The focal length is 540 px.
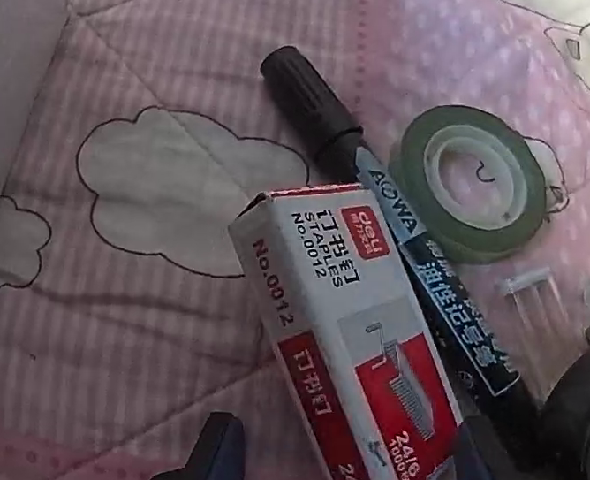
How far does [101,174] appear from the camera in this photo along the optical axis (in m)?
0.137

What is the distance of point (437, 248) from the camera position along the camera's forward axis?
13.6 cm

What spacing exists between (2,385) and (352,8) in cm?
15.4

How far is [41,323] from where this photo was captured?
121mm

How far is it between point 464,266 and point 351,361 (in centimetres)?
5.3

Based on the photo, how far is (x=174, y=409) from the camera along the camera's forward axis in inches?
4.73

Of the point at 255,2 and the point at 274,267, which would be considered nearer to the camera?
the point at 274,267

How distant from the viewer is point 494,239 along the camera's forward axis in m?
0.146

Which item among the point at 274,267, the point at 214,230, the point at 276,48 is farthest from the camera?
the point at 276,48

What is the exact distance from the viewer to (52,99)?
14.3 centimetres

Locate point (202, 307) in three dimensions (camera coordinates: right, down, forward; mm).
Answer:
(-22, 16, 130)

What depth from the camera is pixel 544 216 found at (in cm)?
15.2

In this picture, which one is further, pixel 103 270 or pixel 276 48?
pixel 276 48

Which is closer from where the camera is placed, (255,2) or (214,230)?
(214,230)

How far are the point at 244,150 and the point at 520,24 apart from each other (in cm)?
12.2

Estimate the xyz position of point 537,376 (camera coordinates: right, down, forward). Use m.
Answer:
(0.067, 0.037, 0.137)

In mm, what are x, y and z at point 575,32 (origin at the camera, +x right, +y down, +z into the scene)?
(113, -89, 193)

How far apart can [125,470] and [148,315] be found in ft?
0.122

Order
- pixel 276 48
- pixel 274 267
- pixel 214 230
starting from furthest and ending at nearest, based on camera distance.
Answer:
pixel 276 48, pixel 214 230, pixel 274 267

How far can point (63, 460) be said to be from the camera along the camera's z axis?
0.364ft

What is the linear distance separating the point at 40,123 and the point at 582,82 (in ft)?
0.615

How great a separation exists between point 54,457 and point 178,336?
0.042 metres

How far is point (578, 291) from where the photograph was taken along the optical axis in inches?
5.91
